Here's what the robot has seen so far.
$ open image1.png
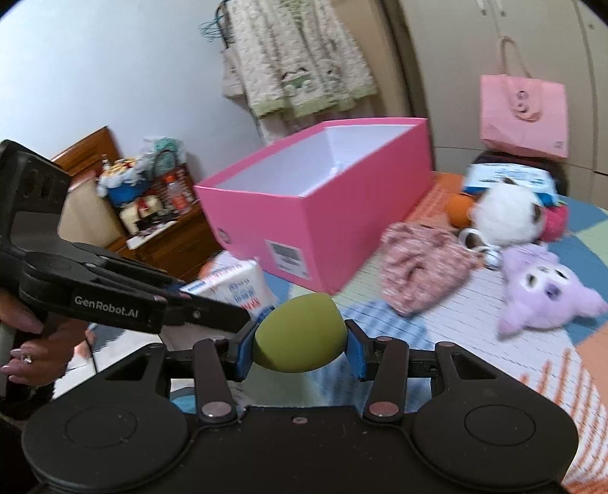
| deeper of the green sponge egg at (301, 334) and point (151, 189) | Point (151, 189) |
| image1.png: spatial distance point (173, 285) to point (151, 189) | 1.21m |
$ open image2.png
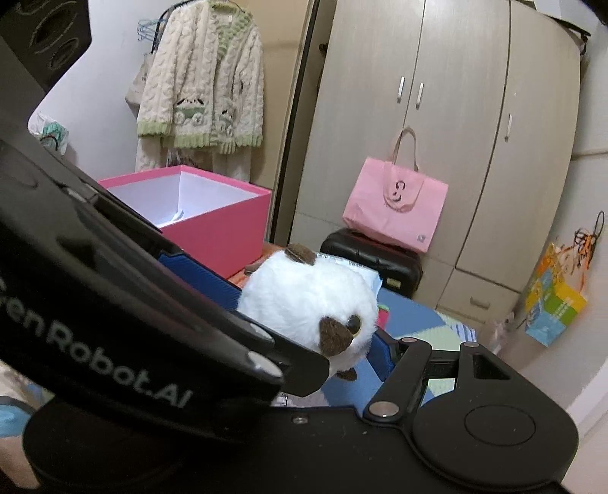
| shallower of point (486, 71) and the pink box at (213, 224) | The pink box at (213, 224) |
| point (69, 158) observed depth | 1.01m |
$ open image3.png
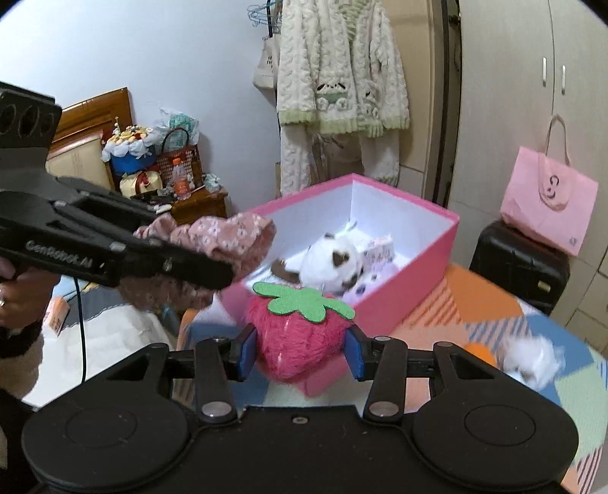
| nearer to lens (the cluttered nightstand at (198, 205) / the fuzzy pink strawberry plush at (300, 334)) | The fuzzy pink strawberry plush |
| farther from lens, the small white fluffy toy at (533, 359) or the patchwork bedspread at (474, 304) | The patchwork bedspread |
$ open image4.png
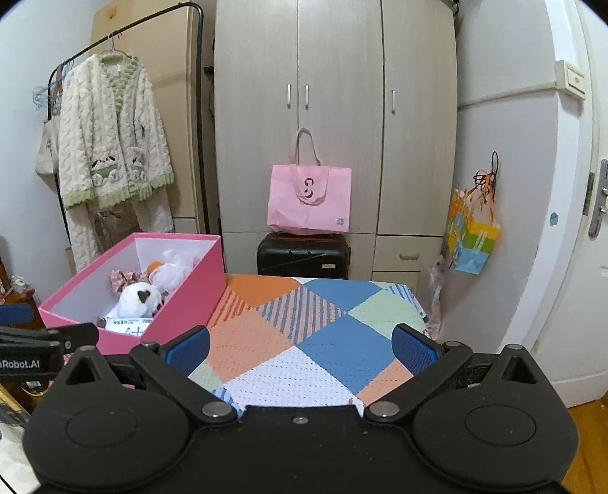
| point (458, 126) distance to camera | 1.05m |
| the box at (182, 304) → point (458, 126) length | 1.32m |
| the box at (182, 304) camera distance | 0.35m |
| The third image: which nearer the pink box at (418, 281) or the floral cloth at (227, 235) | The floral cloth |
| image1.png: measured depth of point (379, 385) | 0.07m |
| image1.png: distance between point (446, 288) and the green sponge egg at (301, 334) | 0.15m |
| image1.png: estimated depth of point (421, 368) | 0.09m |
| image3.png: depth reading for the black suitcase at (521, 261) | 0.68m |
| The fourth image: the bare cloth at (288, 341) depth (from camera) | 0.42m |
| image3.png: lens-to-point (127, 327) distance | 0.66m |
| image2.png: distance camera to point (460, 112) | 0.79m |
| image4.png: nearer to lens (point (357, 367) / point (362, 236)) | Point (357, 367) |
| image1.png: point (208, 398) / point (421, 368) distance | 0.07m |
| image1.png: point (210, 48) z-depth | 1.18m |
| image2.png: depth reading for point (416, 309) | 0.41m |
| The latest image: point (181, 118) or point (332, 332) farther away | Point (181, 118) |
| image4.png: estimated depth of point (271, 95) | 1.00m |
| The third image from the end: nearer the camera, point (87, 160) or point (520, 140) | Point (520, 140) |
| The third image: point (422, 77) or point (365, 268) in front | Point (365, 268) |
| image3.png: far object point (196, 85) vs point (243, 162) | Point (243, 162) |
